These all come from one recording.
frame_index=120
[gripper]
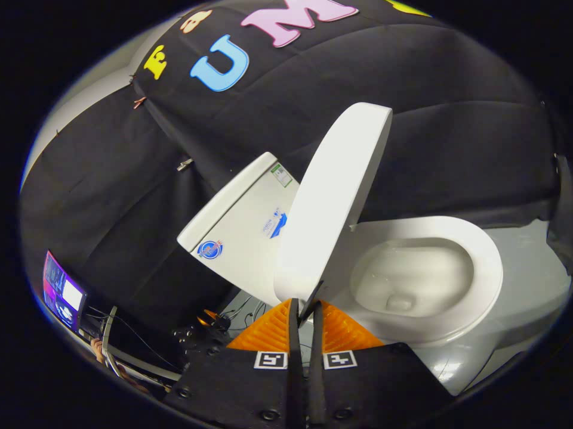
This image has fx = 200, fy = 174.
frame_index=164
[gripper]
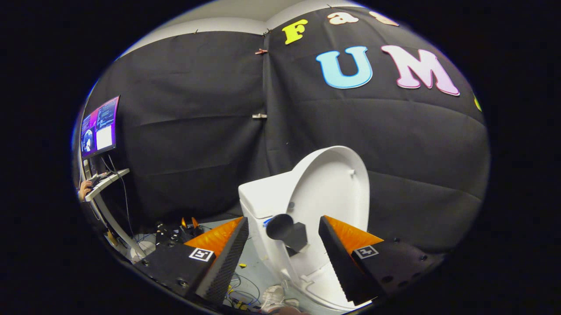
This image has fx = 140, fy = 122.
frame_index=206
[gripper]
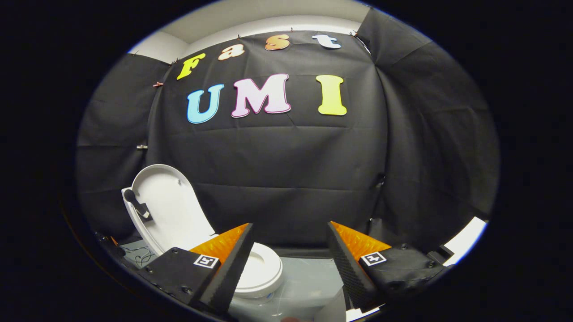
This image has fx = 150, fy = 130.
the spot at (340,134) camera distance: 0.723 m.
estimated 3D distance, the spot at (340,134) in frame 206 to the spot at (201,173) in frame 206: 0.879 m.
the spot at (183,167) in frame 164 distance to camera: 0.794 m.
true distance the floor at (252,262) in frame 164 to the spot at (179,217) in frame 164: 0.703 m.
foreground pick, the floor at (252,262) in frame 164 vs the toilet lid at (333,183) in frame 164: The toilet lid.
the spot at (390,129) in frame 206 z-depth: 0.659 m.
